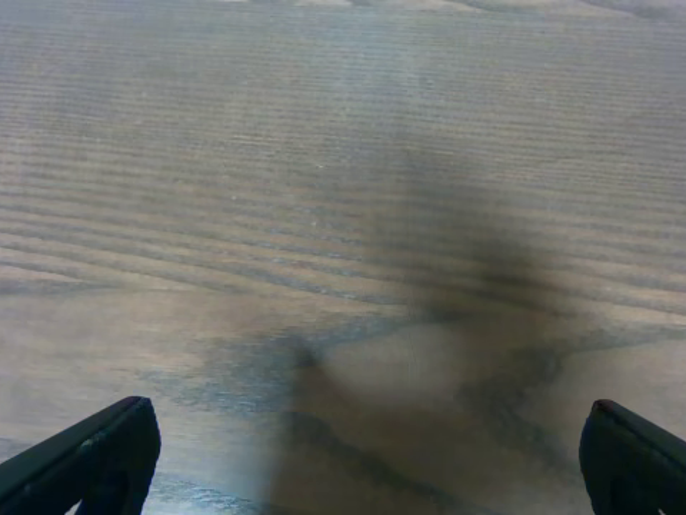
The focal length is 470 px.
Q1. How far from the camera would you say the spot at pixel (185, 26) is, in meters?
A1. 0.264 meters or so.

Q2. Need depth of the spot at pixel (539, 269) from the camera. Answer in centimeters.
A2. It's 18.8 centimeters away.

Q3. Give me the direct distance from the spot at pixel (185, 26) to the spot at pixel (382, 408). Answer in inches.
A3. Looks like 9.1 inches.

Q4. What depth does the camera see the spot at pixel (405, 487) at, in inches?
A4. Estimated at 6.2 inches.

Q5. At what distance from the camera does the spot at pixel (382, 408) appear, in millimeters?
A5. Approximately 169 millimeters.

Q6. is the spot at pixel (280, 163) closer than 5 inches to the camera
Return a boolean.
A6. false

